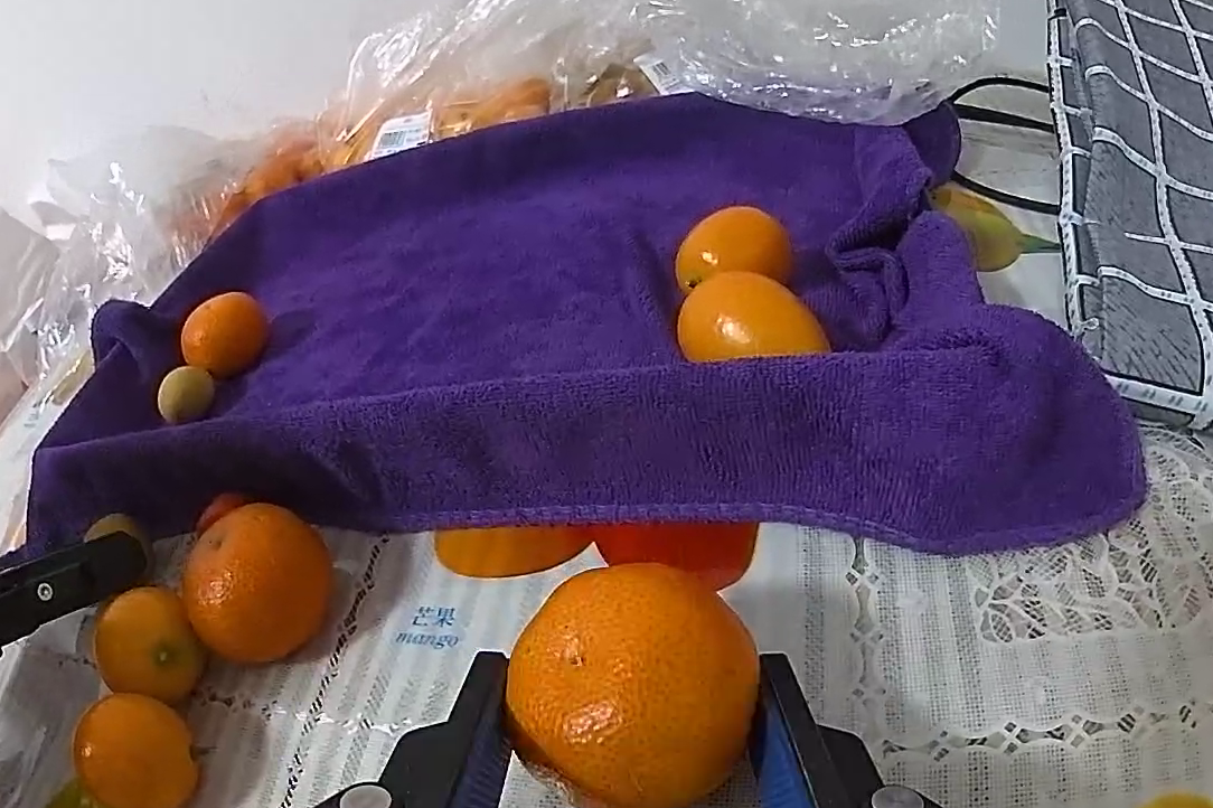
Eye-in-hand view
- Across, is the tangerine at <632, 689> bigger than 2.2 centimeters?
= yes
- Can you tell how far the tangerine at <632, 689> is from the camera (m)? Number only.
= 0.094
